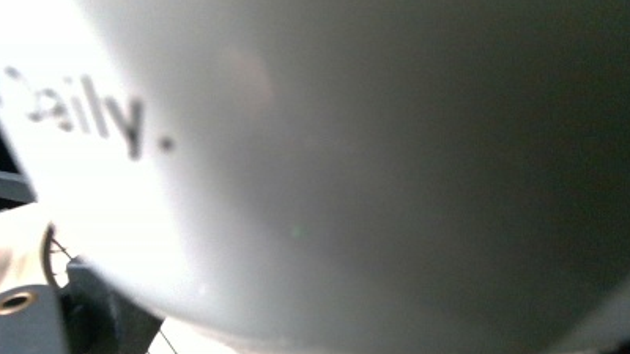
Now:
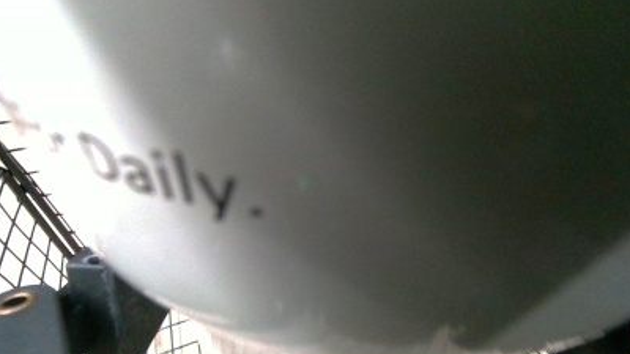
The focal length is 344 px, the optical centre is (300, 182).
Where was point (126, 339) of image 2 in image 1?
on the gripper
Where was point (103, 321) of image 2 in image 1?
on the gripper
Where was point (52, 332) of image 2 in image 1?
on the gripper
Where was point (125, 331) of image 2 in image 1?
on the gripper
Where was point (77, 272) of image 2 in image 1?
on the gripper
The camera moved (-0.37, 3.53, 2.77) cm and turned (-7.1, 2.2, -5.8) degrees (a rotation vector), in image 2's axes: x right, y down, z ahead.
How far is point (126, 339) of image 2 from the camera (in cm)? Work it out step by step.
In image 1: it moves with the camera, so can't triangulate
Estimated depth ~ 7.2 cm
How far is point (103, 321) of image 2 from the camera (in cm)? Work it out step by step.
In image 1: it moves with the camera, so can't triangulate
Estimated depth ~ 7.0 cm
